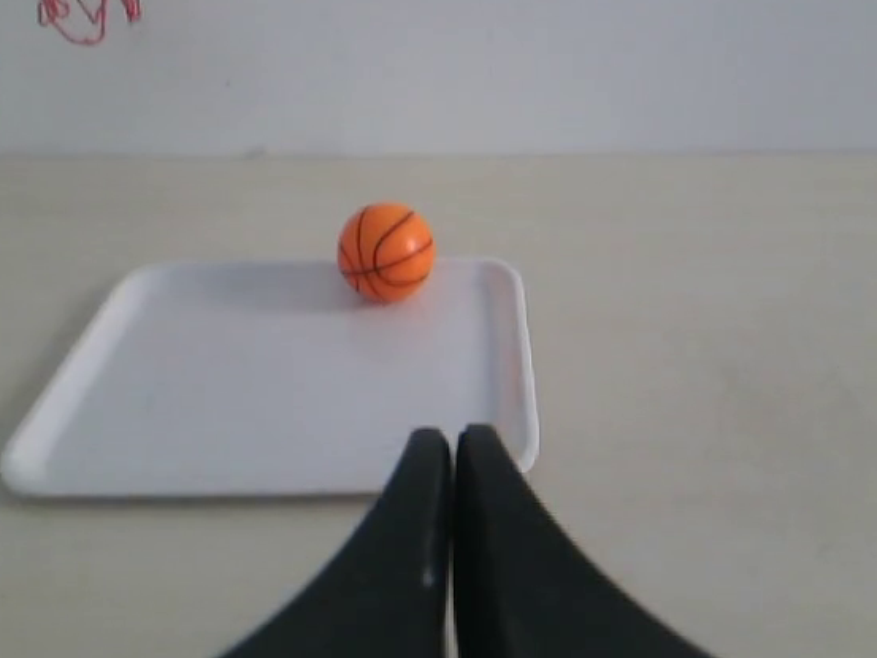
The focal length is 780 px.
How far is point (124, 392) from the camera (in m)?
0.430
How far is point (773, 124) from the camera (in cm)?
65.6
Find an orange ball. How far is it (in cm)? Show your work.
Pixel: (387, 251)
Endpoints: (351, 286), (421, 217)
Apparent size = √((421 − 351)² + (286 − 217)²) = 98 px
Real size ≈ 5.9 cm
Depth = focal length × real size ÷ apparent size = 780 × 5.9 ÷ 98 = 47.0 cm
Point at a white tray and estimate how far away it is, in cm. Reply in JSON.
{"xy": [235, 386], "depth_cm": 43.1}
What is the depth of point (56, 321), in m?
0.492
